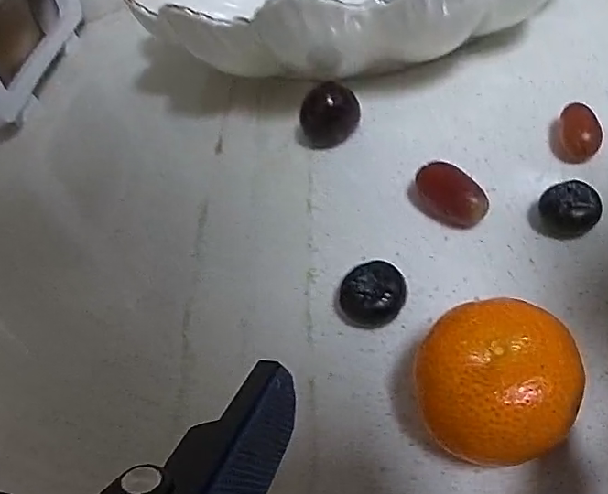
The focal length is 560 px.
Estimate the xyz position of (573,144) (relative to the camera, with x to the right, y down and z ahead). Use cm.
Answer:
(10.4, -4.1, 19.9)

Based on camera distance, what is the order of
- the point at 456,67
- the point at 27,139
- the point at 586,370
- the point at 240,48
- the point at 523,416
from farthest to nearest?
the point at 27,139 → the point at 456,67 → the point at 240,48 → the point at 586,370 → the point at 523,416

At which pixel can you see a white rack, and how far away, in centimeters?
[0, 4], 36.8 centimeters

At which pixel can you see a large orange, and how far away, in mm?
[499, 381], 123 mm

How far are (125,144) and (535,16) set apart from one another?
0.247 m

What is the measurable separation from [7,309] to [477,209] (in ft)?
0.728

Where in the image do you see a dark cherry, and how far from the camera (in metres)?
(330, 115), 0.241 metres

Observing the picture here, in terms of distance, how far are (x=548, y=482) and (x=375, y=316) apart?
74mm

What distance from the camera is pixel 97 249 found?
256 millimetres

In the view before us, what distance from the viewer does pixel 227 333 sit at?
201 mm

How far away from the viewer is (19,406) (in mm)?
209

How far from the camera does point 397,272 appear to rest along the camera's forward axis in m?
0.183

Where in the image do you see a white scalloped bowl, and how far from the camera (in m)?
[366, 31], 0.220 m

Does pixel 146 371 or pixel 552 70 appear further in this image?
pixel 552 70

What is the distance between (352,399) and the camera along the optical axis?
0.556ft

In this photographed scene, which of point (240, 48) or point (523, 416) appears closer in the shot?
point (523, 416)

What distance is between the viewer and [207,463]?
87mm

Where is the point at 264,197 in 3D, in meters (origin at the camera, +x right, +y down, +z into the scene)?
(-0.018, -0.021, 0.243)

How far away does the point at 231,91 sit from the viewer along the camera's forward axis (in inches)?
12.33

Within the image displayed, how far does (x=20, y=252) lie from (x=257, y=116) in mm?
148

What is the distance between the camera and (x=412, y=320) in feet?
0.594
